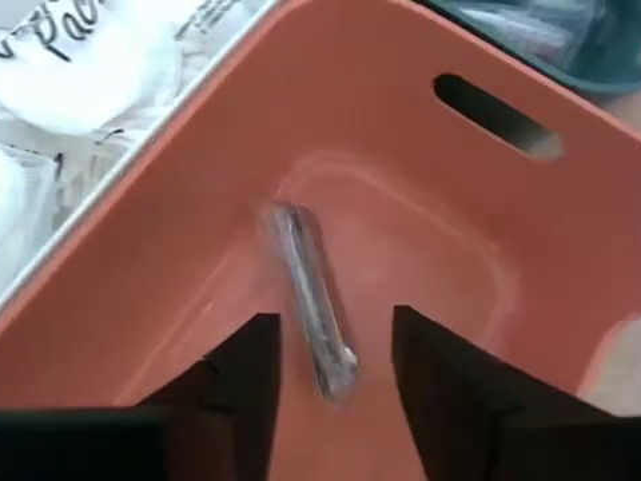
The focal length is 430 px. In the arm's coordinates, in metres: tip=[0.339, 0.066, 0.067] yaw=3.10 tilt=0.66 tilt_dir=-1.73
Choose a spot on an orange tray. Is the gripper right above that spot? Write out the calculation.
Orange tray: at (425, 175)
Going straight down, the gripper lands at: (305, 343)
Gap right in the picture ≈ 0.050 m
Gap up in the picture ≈ 0.069 m
Picture right, in the arm's axes = (cos(yaw), sin(yaw)) = (cos(3.10), sin(3.10)) = (-0.999, 0.042)
Picture up, in the arm's axes = (-sin(yaw), cos(yaw)) = (-0.042, -0.999)
Move = gap right × picture right + gap up × picture up = 0.050 × (-0.999, 0.042) + 0.069 × (-0.042, -0.999) = (-0.053, -0.067) m
Goal = tip + move = (0.339, 0.066) + (-0.053, -0.067) = (0.286, -0.001) m
Distance to move = √((-0.053)² + (-0.067)²) = 0.085 m
Lined up (within 0.02 m)? 0.085 ≥ 0.02, so no
